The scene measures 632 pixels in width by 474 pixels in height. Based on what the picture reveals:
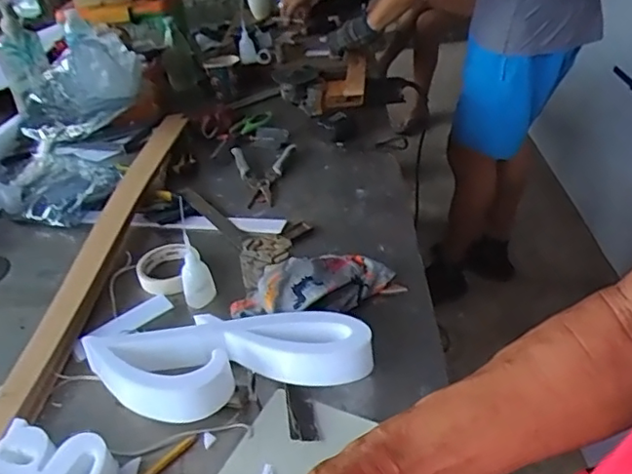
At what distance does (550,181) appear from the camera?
1.797 metres

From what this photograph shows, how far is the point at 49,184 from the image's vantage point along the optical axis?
3.481 ft

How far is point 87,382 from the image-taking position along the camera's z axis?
2.309 ft

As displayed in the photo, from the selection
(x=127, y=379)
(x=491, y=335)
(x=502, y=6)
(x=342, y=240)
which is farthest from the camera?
(x=491, y=335)

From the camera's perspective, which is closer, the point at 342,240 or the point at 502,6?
the point at 342,240

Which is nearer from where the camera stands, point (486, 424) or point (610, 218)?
point (486, 424)

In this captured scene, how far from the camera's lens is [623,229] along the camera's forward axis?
207.1 cm

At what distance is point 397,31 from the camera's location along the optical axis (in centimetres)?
271.0

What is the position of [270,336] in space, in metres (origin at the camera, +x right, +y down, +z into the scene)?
(-0.051, 0.112, 0.660)

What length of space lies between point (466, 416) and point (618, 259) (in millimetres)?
1925

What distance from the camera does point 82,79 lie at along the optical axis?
1039 mm

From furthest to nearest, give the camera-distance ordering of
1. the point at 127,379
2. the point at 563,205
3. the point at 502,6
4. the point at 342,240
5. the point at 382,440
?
the point at 563,205
the point at 502,6
the point at 342,240
the point at 127,379
the point at 382,440

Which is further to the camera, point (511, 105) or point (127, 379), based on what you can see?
point (511, 105)

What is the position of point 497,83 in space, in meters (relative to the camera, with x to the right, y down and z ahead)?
(0.433, -0.366, 1.403)

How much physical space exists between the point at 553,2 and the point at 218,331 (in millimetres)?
1075

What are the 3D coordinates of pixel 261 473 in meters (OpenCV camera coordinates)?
(-0.053, 0.233, 0.580)

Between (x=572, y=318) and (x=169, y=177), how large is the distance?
0.818 m

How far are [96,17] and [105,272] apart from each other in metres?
0.842

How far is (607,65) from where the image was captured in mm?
1981

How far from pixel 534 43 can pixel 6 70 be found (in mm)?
1171

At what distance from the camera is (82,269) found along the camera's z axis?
84.3cm

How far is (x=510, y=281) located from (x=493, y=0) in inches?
36.00

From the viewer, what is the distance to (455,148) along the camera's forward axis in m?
1.526
